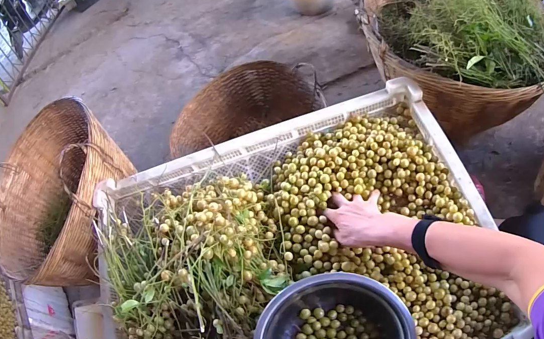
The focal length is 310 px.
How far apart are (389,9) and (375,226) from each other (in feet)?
2.416

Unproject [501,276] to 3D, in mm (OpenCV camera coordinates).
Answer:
(253, 132, 268)

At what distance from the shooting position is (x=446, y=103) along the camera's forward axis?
611 mm

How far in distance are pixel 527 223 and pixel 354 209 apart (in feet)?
1.192

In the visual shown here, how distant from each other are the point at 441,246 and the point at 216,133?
88.2 cm

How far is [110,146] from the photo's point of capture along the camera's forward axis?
82.2cm

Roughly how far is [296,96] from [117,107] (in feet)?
3.329

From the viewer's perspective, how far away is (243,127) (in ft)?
3.627

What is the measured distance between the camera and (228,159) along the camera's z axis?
0.685m

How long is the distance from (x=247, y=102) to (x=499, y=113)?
85.0cm

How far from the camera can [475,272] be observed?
11.87 inches

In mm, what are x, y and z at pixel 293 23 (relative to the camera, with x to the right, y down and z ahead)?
(83, -673, 1320)

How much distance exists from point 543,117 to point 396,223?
0.903 metres

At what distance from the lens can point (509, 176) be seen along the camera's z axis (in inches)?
30.05

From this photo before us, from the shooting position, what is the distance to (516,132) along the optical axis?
81.3 centimetres

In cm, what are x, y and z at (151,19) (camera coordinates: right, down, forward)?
(-86.5, -98.2, 183.7)

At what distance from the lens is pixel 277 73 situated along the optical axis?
3.313 feet

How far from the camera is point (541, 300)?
0.188m
